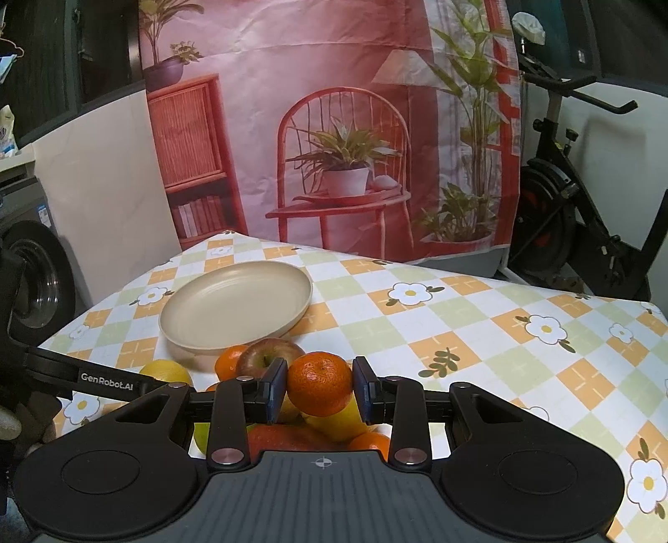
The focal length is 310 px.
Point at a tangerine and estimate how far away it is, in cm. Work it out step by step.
Position in the image: (318, 378)
Edge pixels: (319, 351), (319, 416)
Size in pixels = 416 - 351 = 65 px
Actual size ≈ 3.1 cm
Distance from the camera = focal length × actual size / size in pixels = 310 × 3.1 / 65 = 14.8 cm
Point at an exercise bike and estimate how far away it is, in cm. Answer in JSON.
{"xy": [550, 240], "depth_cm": 99.0}
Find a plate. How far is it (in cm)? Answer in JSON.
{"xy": [244, 302], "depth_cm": 40.4}
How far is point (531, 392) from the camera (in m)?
0.223
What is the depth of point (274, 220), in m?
0.913
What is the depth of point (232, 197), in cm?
84.0
